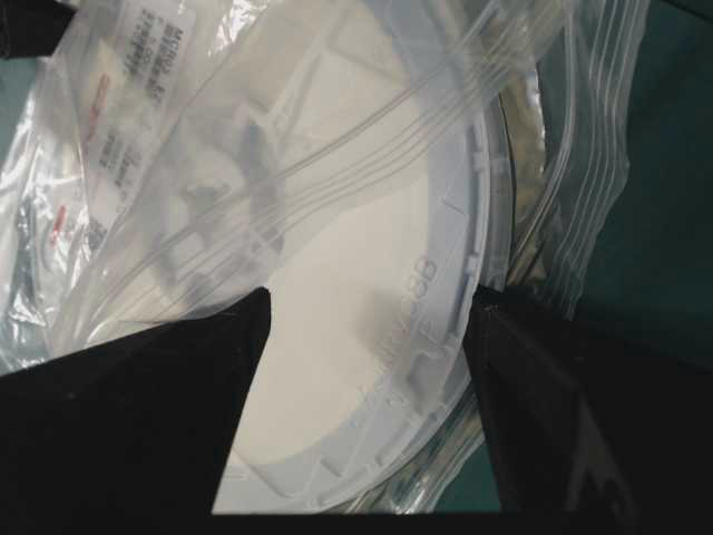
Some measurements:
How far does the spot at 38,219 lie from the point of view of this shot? In this image, the depth of the spot at 38,219 is roughly 9.9 inches.
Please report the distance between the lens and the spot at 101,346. From the lens, the spot at 101,346 is about 4.5 inches away.
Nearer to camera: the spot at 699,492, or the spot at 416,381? In the comparison between the spot at 699,492 and the spot at 416,381, the closer to the camera is the spot at 699,492.
